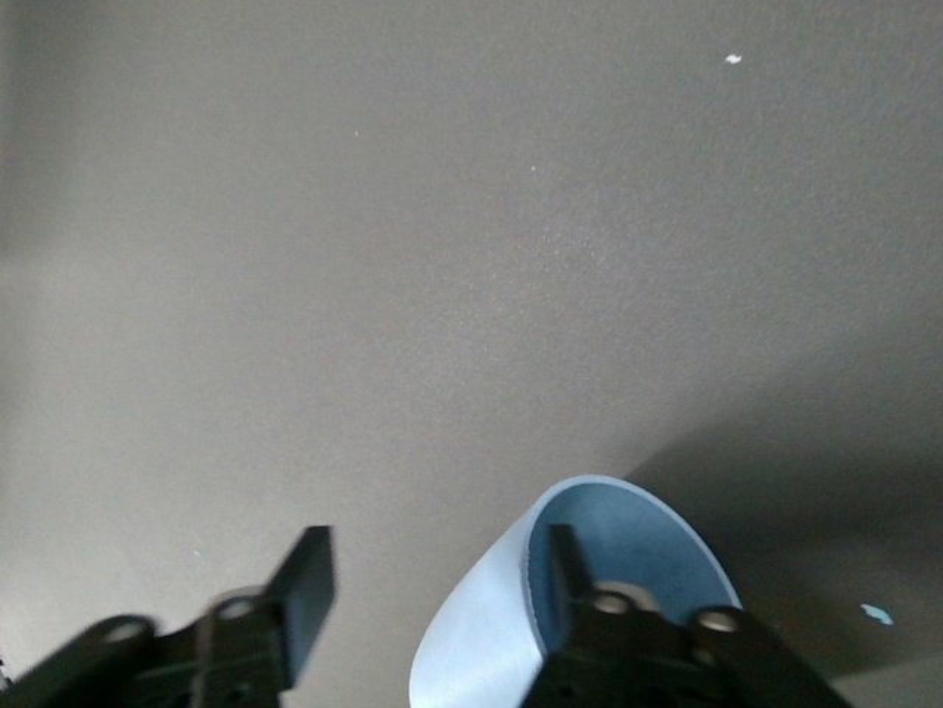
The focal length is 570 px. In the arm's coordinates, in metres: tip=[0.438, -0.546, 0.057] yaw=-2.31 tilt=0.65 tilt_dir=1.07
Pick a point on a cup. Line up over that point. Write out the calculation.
Cup: pixel (486, 634)
Going straight down, the gripper lands at: (489, 538)
Gap right in the picture ≈ 0.016 m
Gap up in the picture ≈ -0.012 m
Picture right, in the arm's axes = (cos(yaw), sin(yaw)) = (cos(-2.31), sin(-2.31)) = (-0.674, -0.739)
Picture up, in the arm's axes = (-sin(yaw), cos(yaw)) = (0.739, -0.674)
Move = gap right * picture right + gap up * picture up = 0.016 * (-0.674, -0.739) + (-0.012) * (0.739, -0.674) = (-0.020, -0.004) m
Target = tip + move = (0.438, -0.546) + (-0.020, -0.004) = (0.418, -0.550) m
Length of the move = sqrt((-0.020)^2 + (-0.004)^2) = 0.02040 m
Lined up before moving (within 0.02 m)? 0.02040 >= 0.02, so no
